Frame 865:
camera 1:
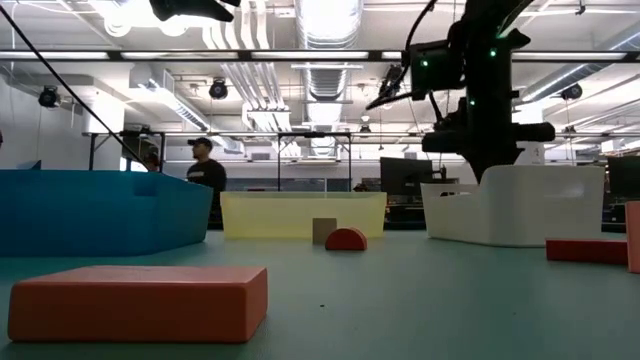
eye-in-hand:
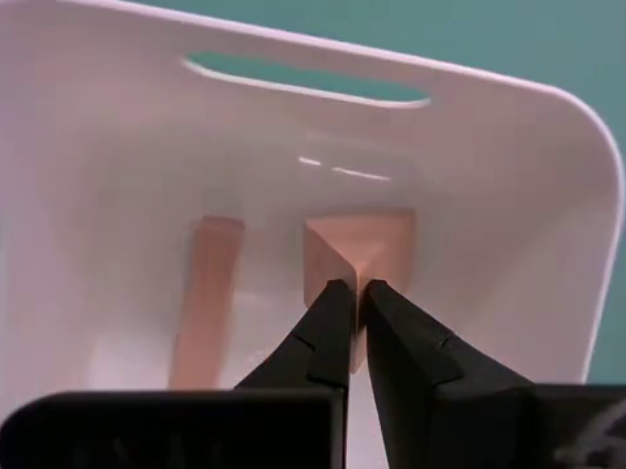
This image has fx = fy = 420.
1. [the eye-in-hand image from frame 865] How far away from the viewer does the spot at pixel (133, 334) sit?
16.2 centimetres from the camera.
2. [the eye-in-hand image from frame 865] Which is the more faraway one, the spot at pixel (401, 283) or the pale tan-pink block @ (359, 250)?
The spot at pixel (401, 283) is the farther one.
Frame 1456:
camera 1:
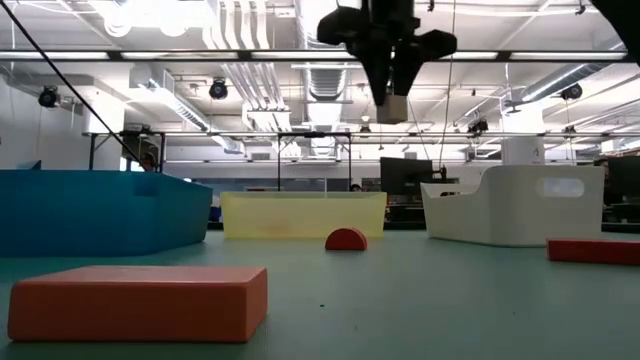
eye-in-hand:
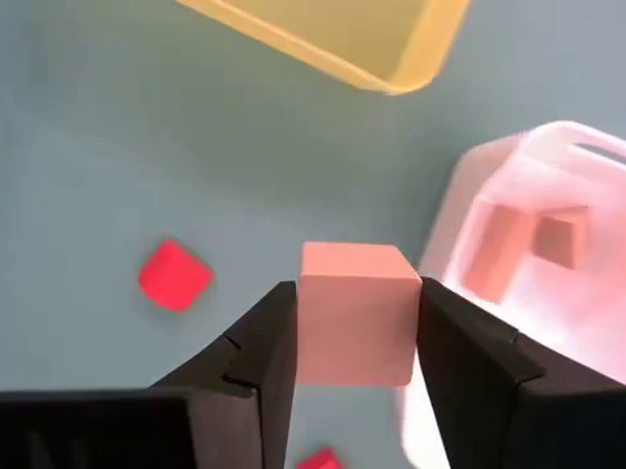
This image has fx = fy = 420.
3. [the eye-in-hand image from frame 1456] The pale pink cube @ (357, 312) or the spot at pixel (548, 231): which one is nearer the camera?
The pale pink cube @ (357, 312) is the nearer one.
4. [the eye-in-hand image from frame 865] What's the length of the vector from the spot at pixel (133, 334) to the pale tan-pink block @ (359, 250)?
Straight line: 9.6 centimetres.
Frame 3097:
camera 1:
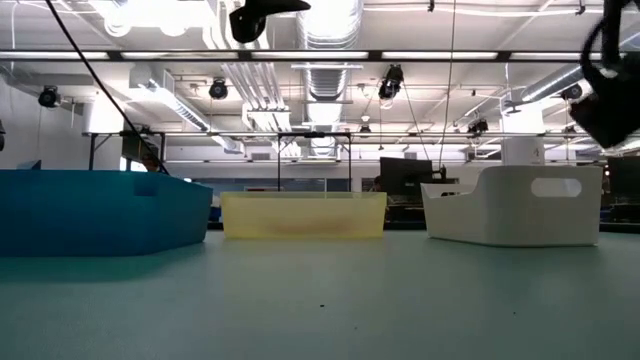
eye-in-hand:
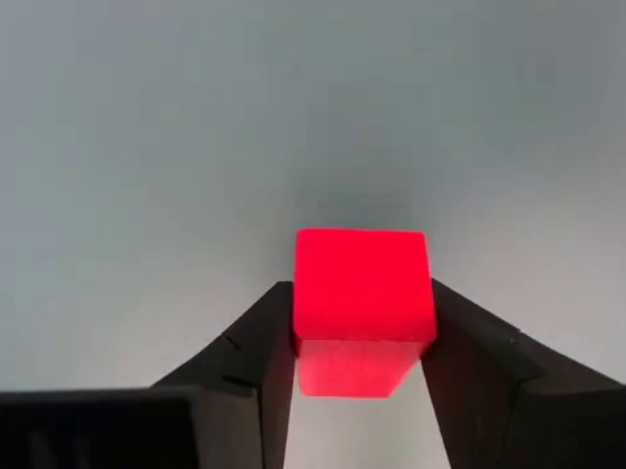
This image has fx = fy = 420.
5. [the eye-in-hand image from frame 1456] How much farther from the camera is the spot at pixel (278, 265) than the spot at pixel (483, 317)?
That's about 20.5 centimetres.
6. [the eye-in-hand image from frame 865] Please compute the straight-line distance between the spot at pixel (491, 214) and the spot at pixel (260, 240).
About 8.5 centimetres, straight-line.
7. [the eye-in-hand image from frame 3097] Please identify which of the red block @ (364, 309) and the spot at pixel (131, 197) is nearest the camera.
It's the red block @ (364, 309).
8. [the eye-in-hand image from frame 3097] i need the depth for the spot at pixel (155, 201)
That's 11.7 centimetres.
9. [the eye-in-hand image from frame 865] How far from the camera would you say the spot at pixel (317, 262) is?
13.2 centimetres, roughly.
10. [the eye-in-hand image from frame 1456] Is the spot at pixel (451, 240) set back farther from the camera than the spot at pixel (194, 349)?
No
